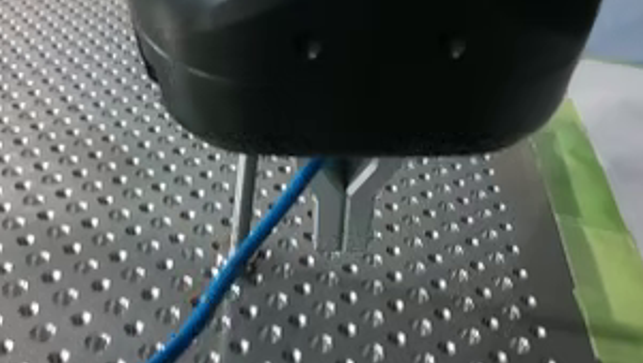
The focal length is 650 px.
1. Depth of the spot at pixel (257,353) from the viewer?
0.238 metres.
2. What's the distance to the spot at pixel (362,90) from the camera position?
0.083 metres.
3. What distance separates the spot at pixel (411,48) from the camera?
0.080 metres.
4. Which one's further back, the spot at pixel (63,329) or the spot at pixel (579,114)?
The spot at pixel (579,114).
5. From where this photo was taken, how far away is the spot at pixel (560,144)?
0.450 metres.
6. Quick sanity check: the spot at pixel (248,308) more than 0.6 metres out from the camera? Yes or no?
No.
